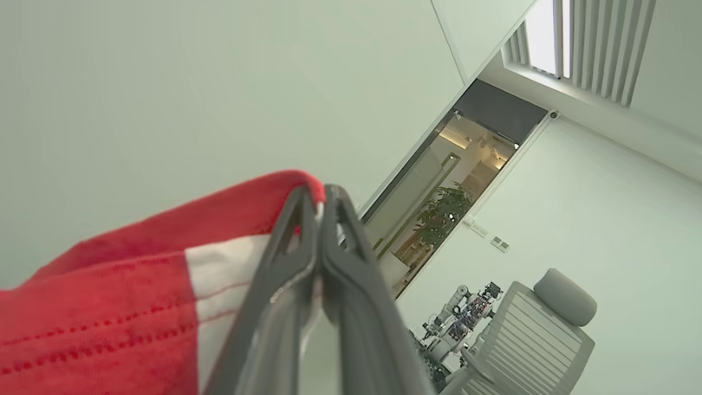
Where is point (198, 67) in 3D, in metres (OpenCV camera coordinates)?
(-0.231, -0.196, 0.617)

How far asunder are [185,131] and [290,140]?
0.738 feet

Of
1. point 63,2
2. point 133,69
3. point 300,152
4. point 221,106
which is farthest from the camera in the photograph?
point 300,152

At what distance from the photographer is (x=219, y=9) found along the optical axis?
587mm

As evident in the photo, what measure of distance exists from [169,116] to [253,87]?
15.1 cm

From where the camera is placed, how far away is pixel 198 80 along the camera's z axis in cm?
62.8

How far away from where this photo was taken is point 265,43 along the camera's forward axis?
672mm

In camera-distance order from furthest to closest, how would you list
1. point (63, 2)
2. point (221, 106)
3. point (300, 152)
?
point (300, 152) > point (221, 106) > point (63, 2)

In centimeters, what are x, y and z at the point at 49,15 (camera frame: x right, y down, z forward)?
(-35.2, -21.4, 44.7)

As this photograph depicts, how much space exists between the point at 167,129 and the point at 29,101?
0.635 feet

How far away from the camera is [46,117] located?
0.51 m

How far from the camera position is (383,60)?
34.43 inches

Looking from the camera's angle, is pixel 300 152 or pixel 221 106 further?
pixel 300 152

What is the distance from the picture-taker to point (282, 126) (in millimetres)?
793

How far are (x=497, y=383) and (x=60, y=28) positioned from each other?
1946 millimetres

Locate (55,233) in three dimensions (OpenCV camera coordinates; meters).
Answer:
(-0.460, 0.058, 0.615)

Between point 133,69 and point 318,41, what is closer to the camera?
point 133,69

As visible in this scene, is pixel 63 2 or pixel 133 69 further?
pixel 133 69

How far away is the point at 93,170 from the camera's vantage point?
0.60 meters

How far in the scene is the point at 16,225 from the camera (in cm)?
56.7

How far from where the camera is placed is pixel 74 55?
19.35 inches

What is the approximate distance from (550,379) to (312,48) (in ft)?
5.82

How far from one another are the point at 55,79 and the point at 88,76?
0.04 meters
